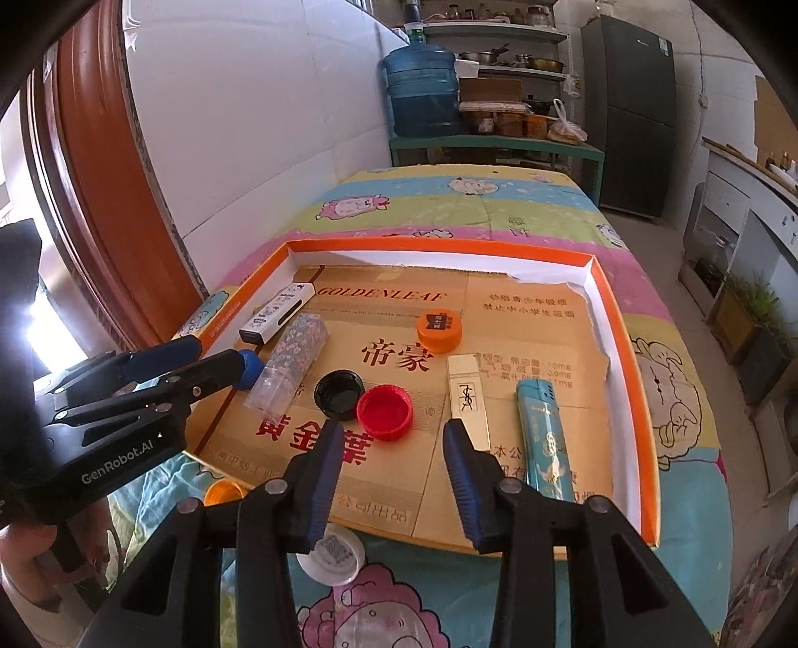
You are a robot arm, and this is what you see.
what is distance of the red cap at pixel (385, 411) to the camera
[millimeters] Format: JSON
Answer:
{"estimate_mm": 172}
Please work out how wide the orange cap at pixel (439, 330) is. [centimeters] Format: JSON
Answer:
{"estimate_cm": 2.9}
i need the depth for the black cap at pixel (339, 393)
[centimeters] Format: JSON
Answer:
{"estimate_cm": 18.9}
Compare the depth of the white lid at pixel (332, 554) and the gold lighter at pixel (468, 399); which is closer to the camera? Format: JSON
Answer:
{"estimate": "white lid"}
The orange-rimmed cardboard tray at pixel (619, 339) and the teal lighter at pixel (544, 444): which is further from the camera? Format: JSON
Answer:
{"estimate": "orange-rimmed cardboard tray"}
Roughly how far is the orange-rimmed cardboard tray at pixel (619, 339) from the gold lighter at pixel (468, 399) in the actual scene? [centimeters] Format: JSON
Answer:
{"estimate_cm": 11.3}
